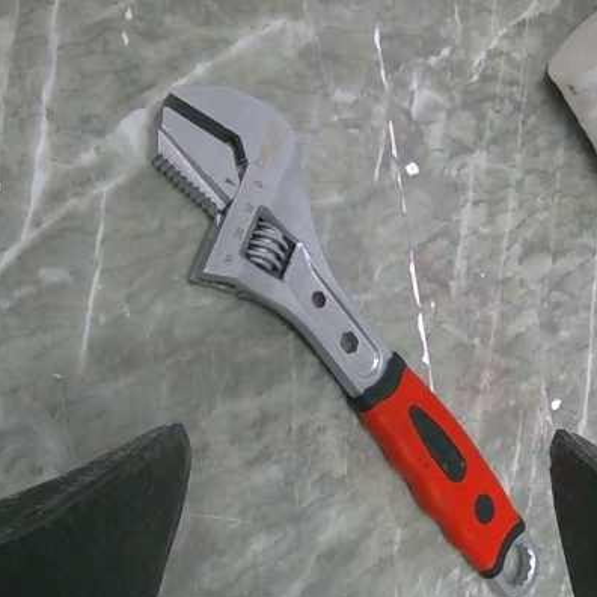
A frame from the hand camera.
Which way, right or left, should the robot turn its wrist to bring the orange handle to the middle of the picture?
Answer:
right
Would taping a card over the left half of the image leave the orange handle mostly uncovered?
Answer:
yes
